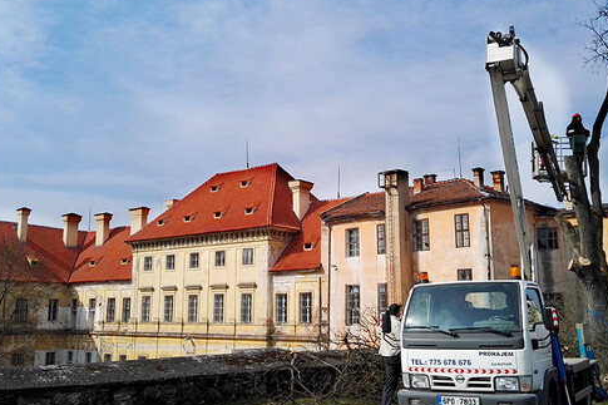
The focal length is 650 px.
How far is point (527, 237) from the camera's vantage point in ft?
42.1

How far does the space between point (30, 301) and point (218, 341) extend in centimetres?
1857

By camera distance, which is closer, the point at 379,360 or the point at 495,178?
the point at 379,360

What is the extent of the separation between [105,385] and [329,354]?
17.1 feet

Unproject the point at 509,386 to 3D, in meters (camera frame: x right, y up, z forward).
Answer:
(2.60, -2.33, 8.34)

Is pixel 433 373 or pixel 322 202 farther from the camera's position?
pixel 322 202

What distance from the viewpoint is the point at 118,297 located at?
172ft

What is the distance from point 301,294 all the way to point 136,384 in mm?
31750

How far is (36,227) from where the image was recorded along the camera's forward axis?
59377 mm

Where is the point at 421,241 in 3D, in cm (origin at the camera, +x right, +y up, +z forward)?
(645, -213, 3595)

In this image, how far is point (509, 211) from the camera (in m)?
34.1

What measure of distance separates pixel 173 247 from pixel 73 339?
1329 cm

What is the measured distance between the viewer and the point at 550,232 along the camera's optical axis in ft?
116

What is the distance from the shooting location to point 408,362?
9.04 meters

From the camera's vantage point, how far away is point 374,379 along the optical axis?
40.4 feet

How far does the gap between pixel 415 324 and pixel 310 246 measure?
3347 centimetres

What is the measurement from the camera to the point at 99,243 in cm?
5967

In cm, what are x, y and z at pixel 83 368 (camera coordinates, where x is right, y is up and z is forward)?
(-323, -242, 963)

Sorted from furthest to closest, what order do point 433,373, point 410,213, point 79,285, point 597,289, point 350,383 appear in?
point 79,285
point 410,213
point 597,289
point 350,383
point 433,373

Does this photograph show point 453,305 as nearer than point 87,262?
Yes

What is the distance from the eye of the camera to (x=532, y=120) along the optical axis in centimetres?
1514

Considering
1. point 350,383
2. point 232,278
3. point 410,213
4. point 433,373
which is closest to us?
point 433,373

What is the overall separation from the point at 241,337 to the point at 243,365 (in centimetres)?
3255
